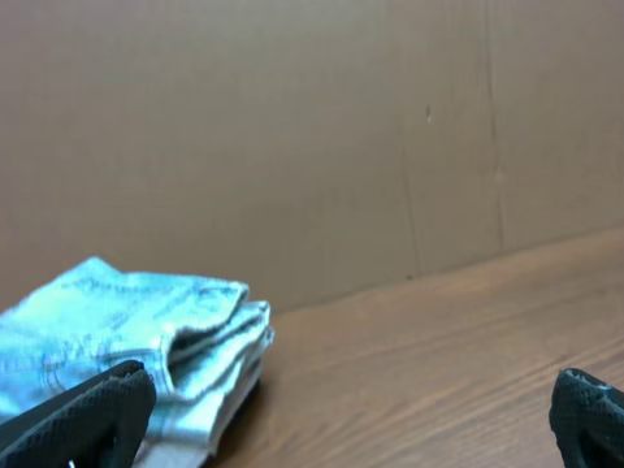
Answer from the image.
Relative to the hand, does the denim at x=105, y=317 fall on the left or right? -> left
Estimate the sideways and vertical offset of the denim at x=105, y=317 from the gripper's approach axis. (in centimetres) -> 23.6 left; 17.3 down
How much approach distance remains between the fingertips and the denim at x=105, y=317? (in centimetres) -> 25.1
